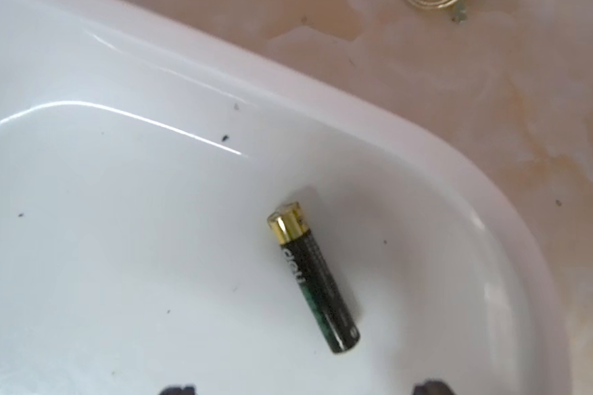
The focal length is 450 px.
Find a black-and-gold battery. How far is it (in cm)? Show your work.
Position in the image: (288, 224)
Opposite edges: (281, 207), (347, 350)
Size in the image = √((347 − 281)² + (350 − 207)²) = 157 px
Actual size ≈ 4.6 cm
Depth = focal length × actual size ÷ size in the image = 450 × 4.6 ÷ 157 = 13.2 cm
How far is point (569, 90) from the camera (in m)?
0.150
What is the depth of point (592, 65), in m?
0.151
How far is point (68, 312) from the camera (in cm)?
13.6
